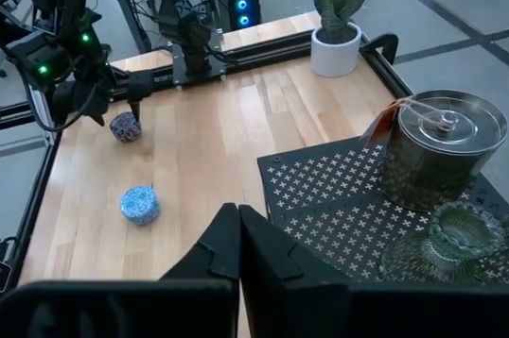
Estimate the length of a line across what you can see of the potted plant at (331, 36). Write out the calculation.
Real size ≈ 9.1 cm
Opposite edges: (313, 35), (360, 38)
Apparent size = √((360 − 313)² + (38 − 35)²) = 47 px
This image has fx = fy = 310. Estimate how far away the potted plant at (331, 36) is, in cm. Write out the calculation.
Depth = focal length × real size / apparent size = 310 × 9.1 / 47 = 60.0 cm
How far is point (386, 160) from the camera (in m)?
0.305
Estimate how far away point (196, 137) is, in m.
0.623
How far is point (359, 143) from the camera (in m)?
0.365
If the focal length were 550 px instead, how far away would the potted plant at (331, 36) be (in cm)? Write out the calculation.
Depth = focal length × real size / apparent size = 550 × 9.1 / 47 = 106.5 cm
